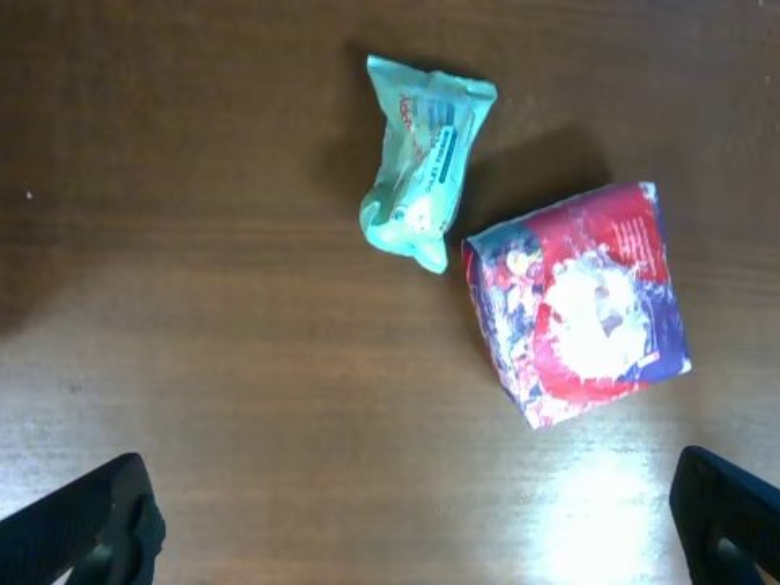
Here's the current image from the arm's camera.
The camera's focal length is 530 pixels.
### The green wipes pack @ (434, 104) left of the gripper?
No

### Need the vertical delta between the gripper's pointing axis and the green wipes pack @ (434, 104) in end-effector coordinates. Measure in centimetres. A rough figure will do.
Up 4 centimetres

### What's the remaining forward stroke to the green wipes pack @ (434, 104), in centimetres? A rough figure will do.
26 centimetres

